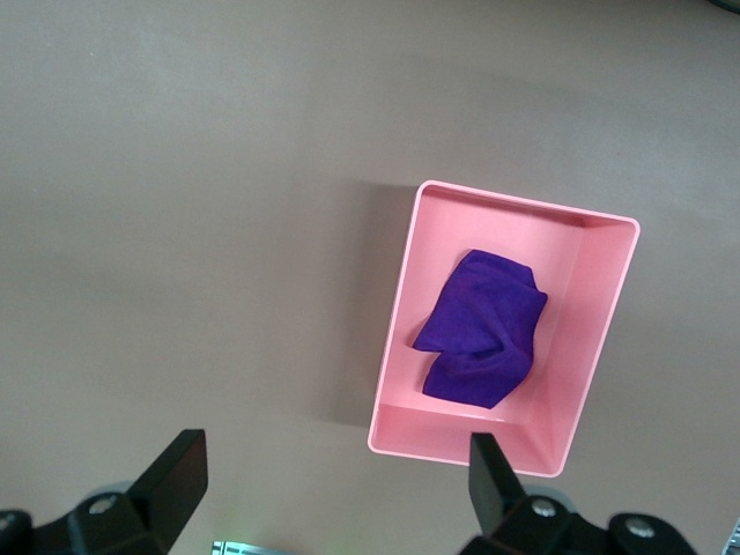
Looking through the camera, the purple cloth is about 56.7 cm away.
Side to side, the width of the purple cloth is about 13.9 cm.
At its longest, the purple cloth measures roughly 20.4 cm.
